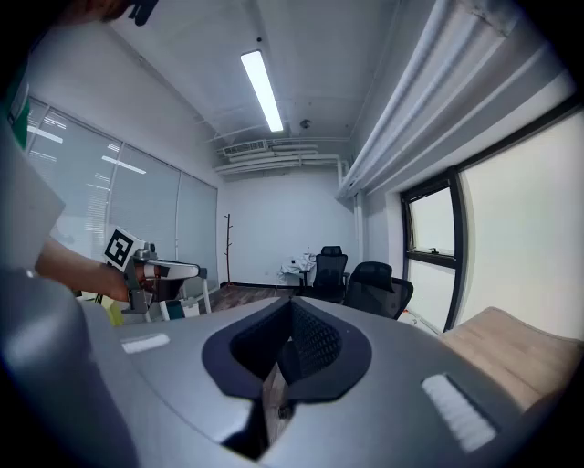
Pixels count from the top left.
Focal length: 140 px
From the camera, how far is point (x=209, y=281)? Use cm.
Maybe 263 centimeters.

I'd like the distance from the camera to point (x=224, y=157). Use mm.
That's 2924 millimeters.

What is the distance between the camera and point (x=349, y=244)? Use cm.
It's roughly 273 centimeters from the lens.

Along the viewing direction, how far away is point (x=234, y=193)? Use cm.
I'd estimate 312 centimeters.

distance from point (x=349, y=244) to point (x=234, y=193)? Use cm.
Approximately 284 centimeters.

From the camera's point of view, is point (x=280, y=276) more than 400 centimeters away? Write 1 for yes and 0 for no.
0

